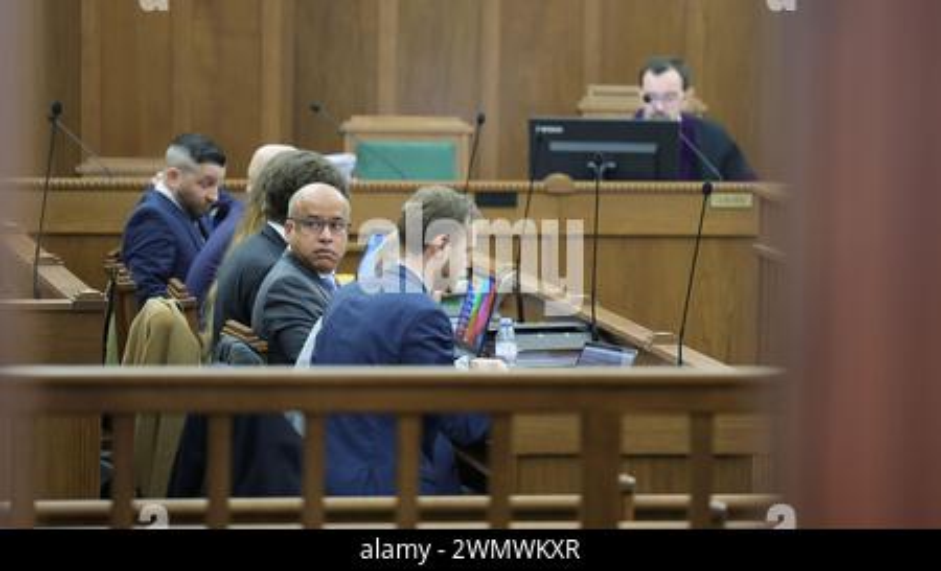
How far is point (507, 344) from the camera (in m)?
10.053
